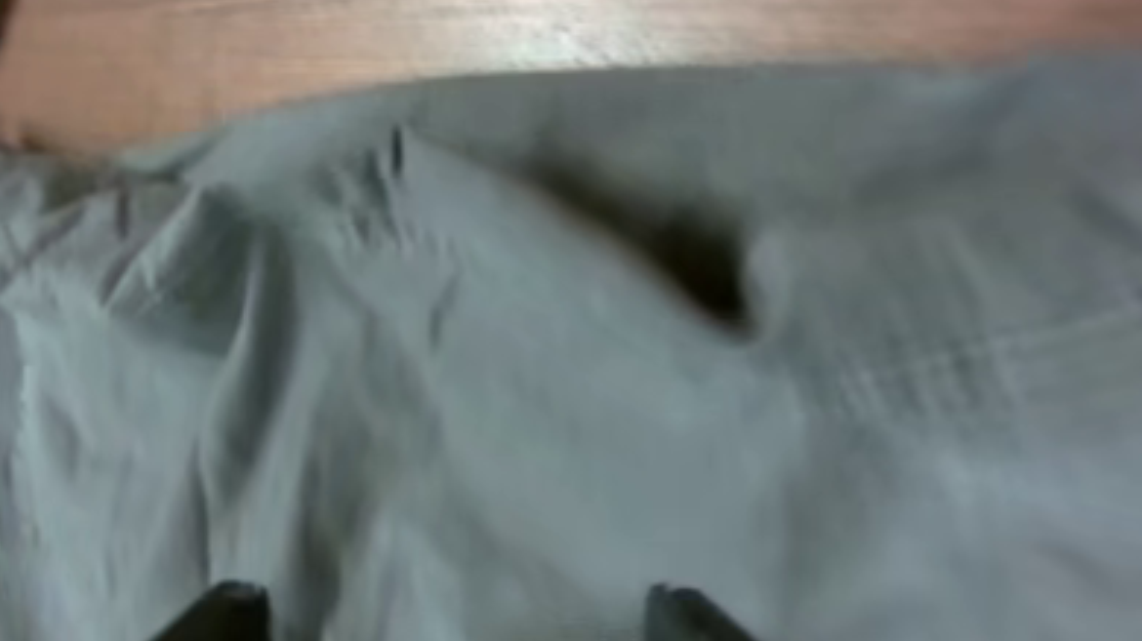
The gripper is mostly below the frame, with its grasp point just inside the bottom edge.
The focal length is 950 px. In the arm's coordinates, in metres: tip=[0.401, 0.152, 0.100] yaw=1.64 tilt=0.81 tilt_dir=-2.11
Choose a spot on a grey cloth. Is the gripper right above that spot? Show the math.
Grey cloth: at (897, 352)
Going straight down, the gripper lands at: (845, 465)
Offset right in the image ≈ 0.010 m
Offset up in the image ≈ 0.022 m
Image right, in the arm's axes = (cos(yaw), sin(yaw)) = (cos(1.64), sin(1.64)) = (-0.069, 0.998)
Image up, in the arm's axes = (-sin(yaw), cos(yaw)) = (-0.998, -0.069)
Move = offset right × image right + offset up × image up = 0.010 × (-0.069, 0.998) + 0.022 × (-0.998, -0.069) = (-0.023, 0.008) m
Target = tip + move = (0.401, 0.152) + (-0.023, 0.008) = (0.378, 0.160) m
Length of the move = √((-0.023)² + 0.008²) = 0.024 m
Lined up (within 0.02 m)? 0.024 ≥ 0.02, so no
